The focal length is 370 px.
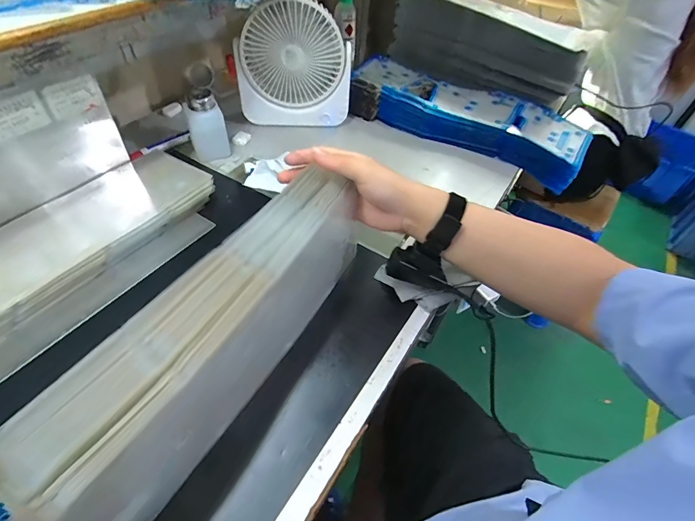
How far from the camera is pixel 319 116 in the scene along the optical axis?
70.2cm

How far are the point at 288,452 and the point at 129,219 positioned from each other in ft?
1.168

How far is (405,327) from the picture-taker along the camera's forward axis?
43.6 cm

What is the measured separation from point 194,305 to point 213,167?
39.2 cm

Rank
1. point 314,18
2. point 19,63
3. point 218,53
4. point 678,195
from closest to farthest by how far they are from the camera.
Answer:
point 19,63 < point 314,18 < point 218,53 < point 678,195

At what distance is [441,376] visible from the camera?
0.804 metres

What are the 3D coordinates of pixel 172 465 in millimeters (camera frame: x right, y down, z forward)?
(-134, 157, 286)

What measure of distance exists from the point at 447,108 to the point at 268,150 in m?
0.346

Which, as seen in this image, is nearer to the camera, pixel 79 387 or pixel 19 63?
pixel 79 387

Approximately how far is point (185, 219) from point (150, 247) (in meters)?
0.062

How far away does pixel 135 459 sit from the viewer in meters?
0.240

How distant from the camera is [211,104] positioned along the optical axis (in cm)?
57.7

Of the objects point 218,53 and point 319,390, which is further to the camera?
point 218,53

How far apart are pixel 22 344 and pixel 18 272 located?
4.37 inches

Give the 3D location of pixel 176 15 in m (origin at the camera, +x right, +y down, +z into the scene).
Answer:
(-0.309, -0.444, 0.675)

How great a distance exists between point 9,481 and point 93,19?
370 millimetres

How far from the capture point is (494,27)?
0.707 meters

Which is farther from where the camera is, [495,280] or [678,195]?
[678,195]

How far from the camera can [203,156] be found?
0.617 m

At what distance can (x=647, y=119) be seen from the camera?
1.127 metres

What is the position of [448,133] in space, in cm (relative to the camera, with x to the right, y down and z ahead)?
(19.3, -24.3, 71.1)

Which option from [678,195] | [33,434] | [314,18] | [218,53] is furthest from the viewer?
[678,195]

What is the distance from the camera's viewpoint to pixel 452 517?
466mm
